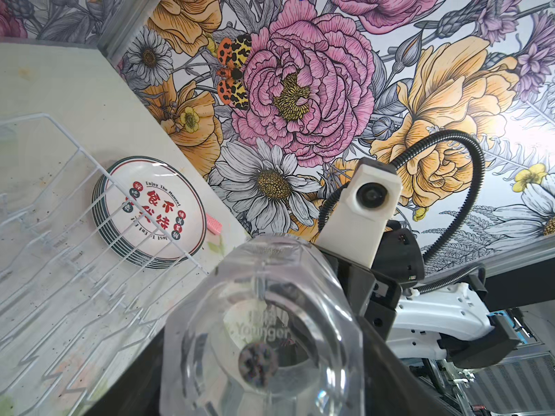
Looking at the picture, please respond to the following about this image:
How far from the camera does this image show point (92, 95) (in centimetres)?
44.7

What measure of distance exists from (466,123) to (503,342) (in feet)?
1.389

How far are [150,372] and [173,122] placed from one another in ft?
2.239

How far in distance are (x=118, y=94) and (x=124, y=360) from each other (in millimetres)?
502

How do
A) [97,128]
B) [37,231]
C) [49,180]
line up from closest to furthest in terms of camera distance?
[37,231] → [49,180] → [97,128]

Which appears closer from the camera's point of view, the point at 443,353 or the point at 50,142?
the point at 50,142

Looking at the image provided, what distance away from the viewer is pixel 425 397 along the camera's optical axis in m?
0.065

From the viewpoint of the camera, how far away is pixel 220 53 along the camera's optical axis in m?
0.545

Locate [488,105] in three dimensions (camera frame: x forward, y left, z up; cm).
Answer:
(52.3, -45.3, 20.8)

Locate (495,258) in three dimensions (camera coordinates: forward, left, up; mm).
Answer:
(687, -603, -130)

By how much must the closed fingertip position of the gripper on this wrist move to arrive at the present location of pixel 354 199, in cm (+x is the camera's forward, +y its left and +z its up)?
(8.8, -6.5, 5.5)

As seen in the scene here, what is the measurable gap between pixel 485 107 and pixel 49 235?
826 mm

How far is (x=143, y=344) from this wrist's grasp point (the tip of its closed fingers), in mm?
341

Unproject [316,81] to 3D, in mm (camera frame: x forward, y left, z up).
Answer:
(545, -90, 278)

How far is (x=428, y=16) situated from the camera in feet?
1.527

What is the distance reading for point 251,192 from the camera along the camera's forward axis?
709 mm

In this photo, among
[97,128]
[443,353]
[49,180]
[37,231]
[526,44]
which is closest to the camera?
[37,231]

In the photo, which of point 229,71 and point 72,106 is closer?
point 72,106

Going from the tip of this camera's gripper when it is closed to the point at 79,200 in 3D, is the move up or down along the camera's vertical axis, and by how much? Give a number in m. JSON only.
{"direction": "up", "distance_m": 0.058}

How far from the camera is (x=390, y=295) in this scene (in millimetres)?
202

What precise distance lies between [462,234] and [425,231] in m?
0.094

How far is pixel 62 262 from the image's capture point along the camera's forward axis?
0.300m

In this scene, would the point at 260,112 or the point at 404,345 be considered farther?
the point at 260,112

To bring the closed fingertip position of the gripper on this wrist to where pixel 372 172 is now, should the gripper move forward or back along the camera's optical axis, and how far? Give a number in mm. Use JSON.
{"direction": "forward", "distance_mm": 78}

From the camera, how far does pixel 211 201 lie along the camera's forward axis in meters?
0.617

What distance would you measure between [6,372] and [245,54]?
24.31 inches

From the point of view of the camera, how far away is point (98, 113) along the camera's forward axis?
0.442 m
